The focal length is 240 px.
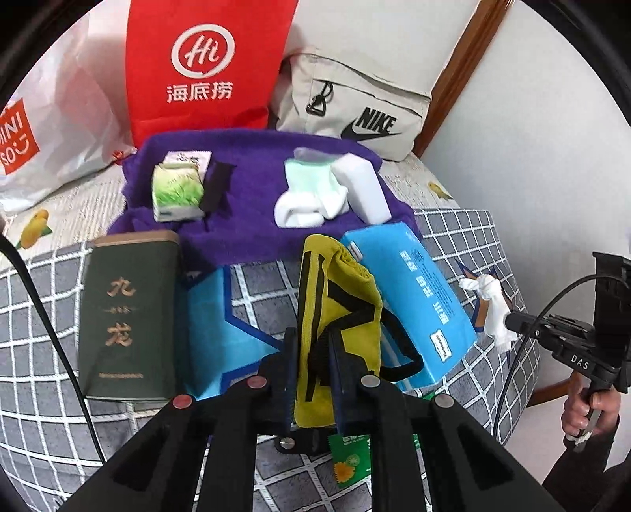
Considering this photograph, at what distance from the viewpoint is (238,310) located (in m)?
0.204

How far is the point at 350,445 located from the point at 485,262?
0.405 metres

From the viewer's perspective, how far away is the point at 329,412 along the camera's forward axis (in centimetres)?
11.4

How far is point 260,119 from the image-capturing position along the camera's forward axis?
318 millimetres

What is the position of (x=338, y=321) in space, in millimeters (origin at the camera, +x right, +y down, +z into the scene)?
(15, 26, 133)

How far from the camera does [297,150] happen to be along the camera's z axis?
343mm

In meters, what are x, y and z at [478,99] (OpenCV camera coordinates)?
(0.454, -0.476, 0.408)

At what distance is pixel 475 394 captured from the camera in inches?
8.32

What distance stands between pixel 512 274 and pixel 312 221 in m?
0.455

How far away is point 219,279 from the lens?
0.212 meters

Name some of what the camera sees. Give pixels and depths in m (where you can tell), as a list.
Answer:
- red paper bag [205, 67]
- beige Nike bag [355, 102]: 0.327 m
- purple towel [252, 221]: 0.246 m
- blue tissue pack [410, 299]: 0.193 m
- small pouch [339, 315]: 0.135 m
- dark green box [126, 319]: 0.115 m

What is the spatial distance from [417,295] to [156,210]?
0.823 feet

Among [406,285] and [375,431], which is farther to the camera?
[406,285]

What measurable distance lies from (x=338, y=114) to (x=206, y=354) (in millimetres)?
385

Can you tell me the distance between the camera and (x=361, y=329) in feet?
0.479

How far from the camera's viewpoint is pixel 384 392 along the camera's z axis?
7.0cm

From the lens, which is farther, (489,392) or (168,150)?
(168,150)
